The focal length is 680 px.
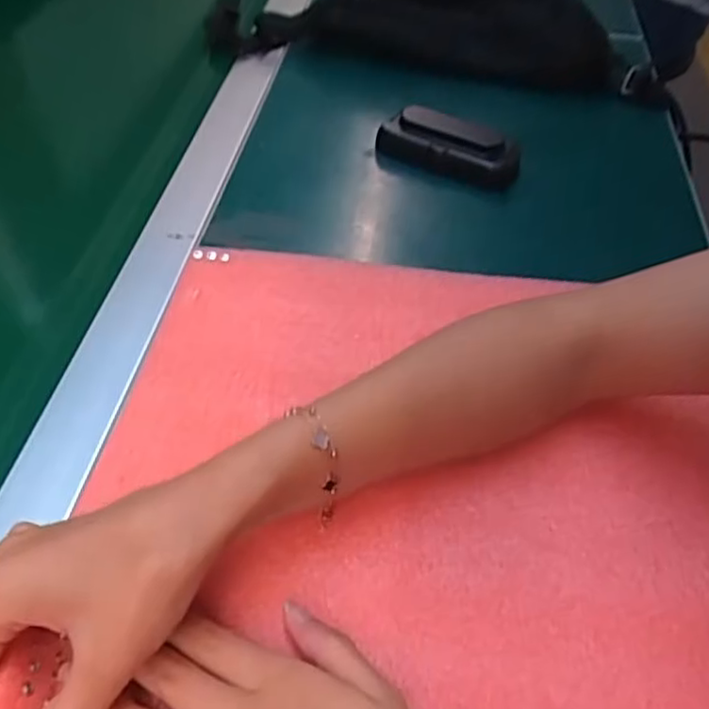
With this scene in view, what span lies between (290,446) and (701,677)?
7.18 inches

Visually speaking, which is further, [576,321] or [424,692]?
[576,321]

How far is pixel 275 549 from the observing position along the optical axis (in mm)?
304

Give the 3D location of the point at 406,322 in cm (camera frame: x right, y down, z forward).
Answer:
(3.0, -1.8, 39.4)

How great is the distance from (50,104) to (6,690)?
105.1 cm

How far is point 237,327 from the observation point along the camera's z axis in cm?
38.6

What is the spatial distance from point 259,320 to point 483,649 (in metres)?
0.208

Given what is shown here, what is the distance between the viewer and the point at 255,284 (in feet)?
1.334

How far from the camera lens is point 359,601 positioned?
290mm

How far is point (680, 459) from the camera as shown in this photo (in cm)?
34.0

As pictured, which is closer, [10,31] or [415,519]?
[415,519]

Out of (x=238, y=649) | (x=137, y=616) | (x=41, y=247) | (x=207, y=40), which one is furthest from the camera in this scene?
(x=41, y=247)

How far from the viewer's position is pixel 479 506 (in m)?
0.319

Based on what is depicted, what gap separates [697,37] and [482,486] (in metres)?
1.078

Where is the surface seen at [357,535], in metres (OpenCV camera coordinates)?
(0.001, 0.082, 0.309)

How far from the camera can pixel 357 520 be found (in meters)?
0.313

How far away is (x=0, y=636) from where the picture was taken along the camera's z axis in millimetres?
233

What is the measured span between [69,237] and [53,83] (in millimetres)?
265

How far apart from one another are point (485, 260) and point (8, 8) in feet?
2.967

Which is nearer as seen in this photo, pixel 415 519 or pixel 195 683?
pixel 195 683

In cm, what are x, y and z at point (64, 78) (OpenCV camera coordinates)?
(-43.7, -41.6, 103.1)

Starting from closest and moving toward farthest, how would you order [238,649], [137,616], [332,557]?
[137,616] → [238,649] → [332,557]

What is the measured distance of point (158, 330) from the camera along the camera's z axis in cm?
38.9
